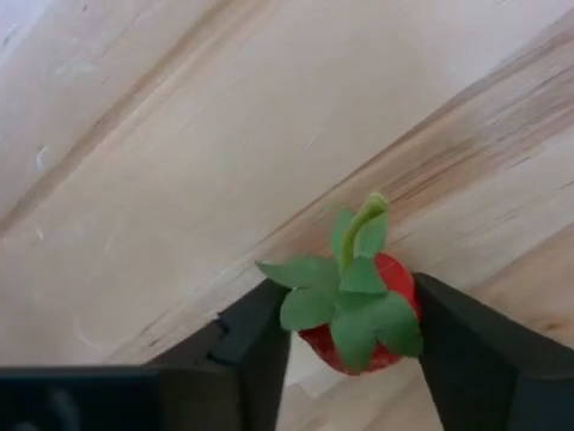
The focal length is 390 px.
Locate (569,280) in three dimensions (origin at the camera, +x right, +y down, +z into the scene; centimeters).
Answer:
(7.7, 1.8, 9.9)

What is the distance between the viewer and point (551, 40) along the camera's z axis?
8.5cm

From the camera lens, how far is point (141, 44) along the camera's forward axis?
0.108 m

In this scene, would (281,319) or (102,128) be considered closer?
(281,319)

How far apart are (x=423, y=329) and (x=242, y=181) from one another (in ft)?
0.206

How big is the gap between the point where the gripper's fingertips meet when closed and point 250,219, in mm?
35

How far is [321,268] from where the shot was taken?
0.315 feet

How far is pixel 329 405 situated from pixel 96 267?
9.1 centimetres

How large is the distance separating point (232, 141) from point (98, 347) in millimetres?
93

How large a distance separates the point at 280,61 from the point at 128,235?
0.236 ft

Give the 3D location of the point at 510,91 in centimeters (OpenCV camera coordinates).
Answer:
(5.4, -3.0, 9.0)

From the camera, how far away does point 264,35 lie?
0.100m

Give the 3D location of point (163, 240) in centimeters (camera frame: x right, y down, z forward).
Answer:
(-3.9, 0.8, 12.5)

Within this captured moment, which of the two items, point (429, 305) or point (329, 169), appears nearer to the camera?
point (429, 305)

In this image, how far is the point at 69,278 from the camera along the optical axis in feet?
0.452

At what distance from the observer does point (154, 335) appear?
137mm

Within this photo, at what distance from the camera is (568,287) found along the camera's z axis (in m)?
0.100

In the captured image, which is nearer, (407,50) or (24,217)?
(407,50)

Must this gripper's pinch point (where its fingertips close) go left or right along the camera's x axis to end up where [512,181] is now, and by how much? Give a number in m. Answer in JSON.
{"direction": "right", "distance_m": 0.040}

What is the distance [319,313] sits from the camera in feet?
0.288

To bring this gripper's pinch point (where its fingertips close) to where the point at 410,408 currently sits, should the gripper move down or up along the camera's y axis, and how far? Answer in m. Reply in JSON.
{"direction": "down", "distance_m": 0.043}

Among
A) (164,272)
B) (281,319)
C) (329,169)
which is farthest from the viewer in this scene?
(164,272)

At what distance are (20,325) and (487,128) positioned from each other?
17.1 centimetres

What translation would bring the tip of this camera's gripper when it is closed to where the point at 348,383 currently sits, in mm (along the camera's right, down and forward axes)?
(2, 35, 16)

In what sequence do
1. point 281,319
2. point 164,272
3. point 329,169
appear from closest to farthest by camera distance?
point 281,319, point 329,169, point 164,272

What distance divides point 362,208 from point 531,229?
1.81 inches

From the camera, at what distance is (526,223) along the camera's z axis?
98 millimetres
